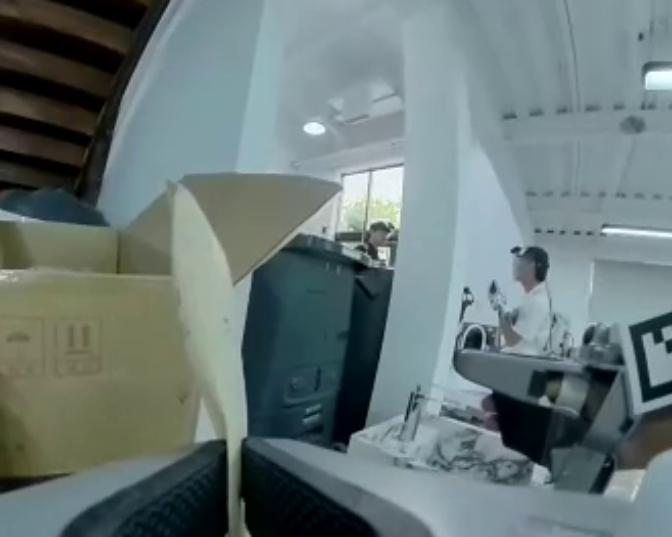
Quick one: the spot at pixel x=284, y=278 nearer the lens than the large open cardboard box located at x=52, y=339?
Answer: No.
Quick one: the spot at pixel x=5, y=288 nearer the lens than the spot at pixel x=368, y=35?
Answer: Yes.
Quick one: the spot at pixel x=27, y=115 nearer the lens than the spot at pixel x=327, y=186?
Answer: No.
